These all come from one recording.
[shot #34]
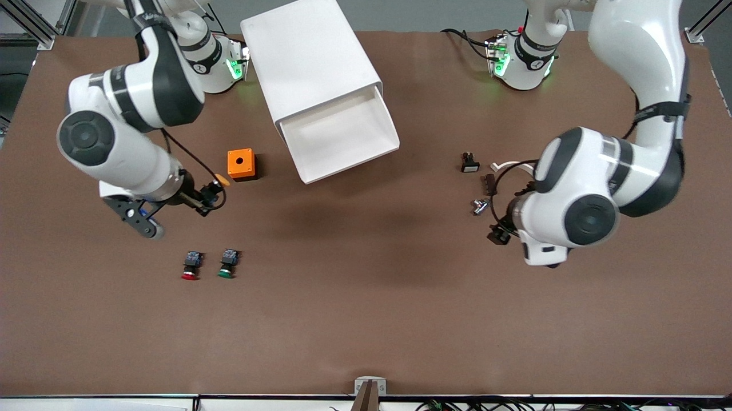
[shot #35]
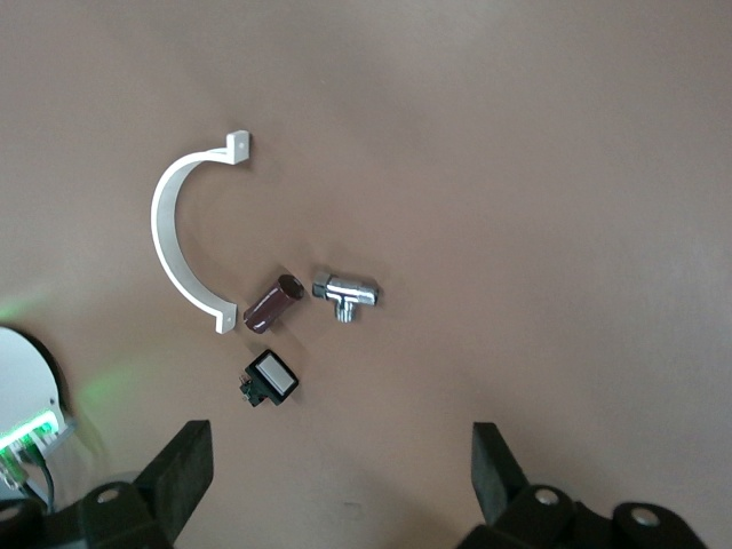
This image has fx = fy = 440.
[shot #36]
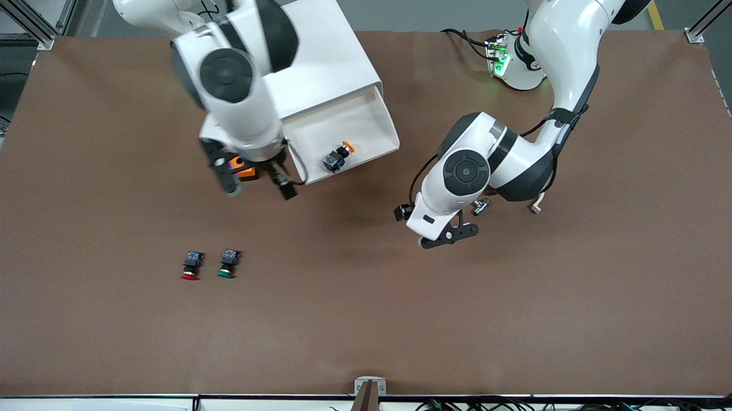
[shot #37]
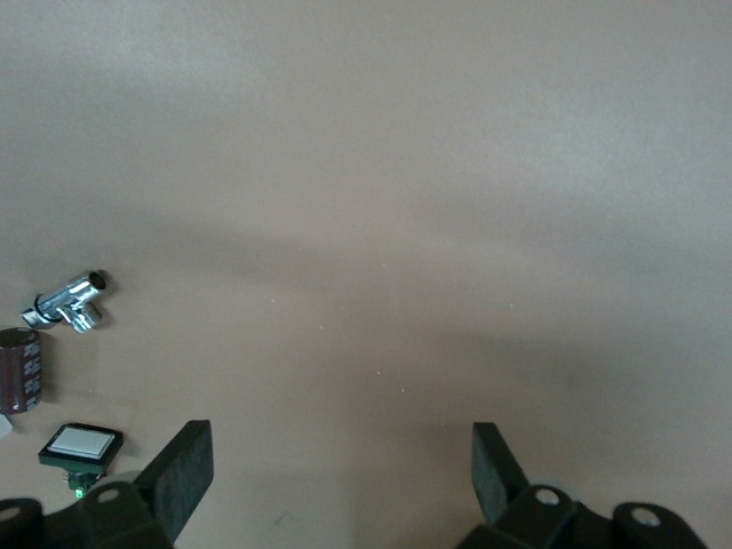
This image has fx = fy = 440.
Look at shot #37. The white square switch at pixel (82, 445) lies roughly 11.8 inches from the fingertips.
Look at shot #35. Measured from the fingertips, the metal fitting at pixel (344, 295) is 9.2 inches away.
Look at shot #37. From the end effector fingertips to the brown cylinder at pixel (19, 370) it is 11.9 inches.
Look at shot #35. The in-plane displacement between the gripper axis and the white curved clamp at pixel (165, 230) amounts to 7.6 inches to the left and 3.4 inches up.
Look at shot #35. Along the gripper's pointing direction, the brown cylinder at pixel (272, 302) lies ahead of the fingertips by 9.9 inches.
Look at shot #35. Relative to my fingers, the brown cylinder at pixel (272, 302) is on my left.
